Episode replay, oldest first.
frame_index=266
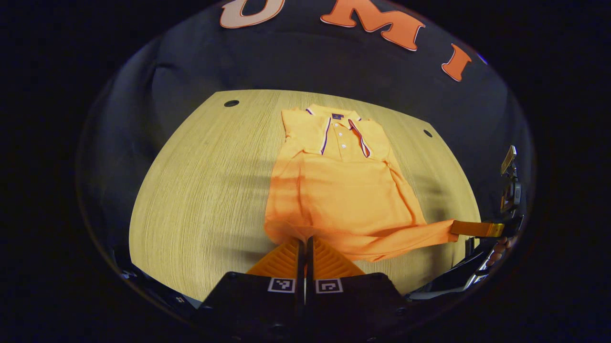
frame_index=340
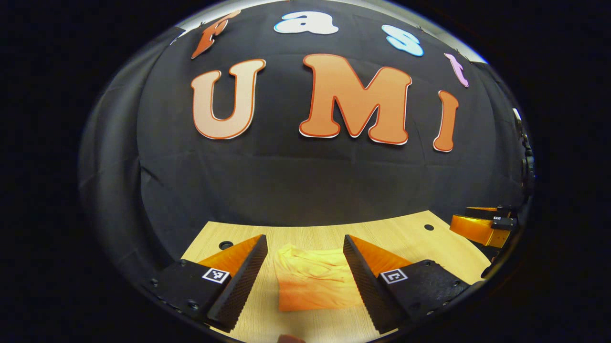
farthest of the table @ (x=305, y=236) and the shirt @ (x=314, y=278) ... The table.
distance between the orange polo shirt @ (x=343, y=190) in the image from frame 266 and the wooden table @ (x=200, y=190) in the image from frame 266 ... 28.8 cm.
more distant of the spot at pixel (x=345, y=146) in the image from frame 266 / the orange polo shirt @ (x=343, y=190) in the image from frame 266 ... The spot at pixel (x=345, y=146) in the image from frame 266.
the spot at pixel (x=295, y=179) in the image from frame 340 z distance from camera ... 52.2 cm.
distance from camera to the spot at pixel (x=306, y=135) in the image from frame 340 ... 46.0 cm.
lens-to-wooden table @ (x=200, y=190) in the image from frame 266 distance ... 25.5 cm.
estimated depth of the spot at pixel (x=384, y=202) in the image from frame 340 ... 58.0 cm.
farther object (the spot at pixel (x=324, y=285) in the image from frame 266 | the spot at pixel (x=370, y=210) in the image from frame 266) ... The spot at pixel (x=370, y=210) in the image from frame 266.
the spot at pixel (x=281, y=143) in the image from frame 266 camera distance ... 35.8 cm.
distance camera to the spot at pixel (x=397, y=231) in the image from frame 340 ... 50.7 cm.
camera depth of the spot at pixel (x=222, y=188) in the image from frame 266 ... 26.7 cm.
